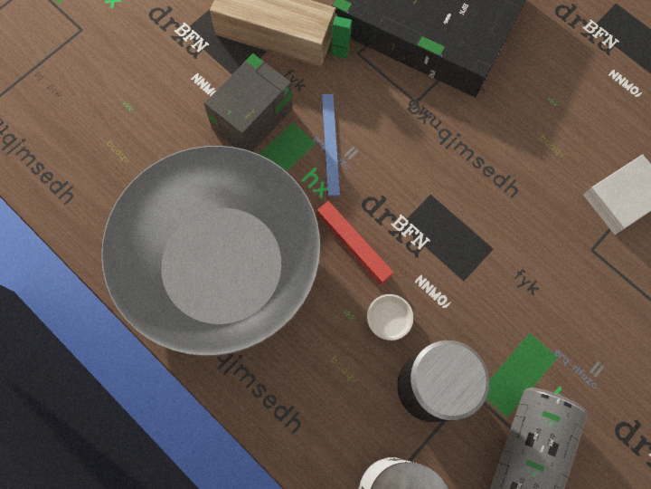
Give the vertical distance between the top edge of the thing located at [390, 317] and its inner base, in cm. 1cm
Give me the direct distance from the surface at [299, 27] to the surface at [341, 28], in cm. 5cm
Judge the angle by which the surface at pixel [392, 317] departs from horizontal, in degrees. 0 deg
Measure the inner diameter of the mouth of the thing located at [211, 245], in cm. 22cm
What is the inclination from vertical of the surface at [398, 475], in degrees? 28 deg
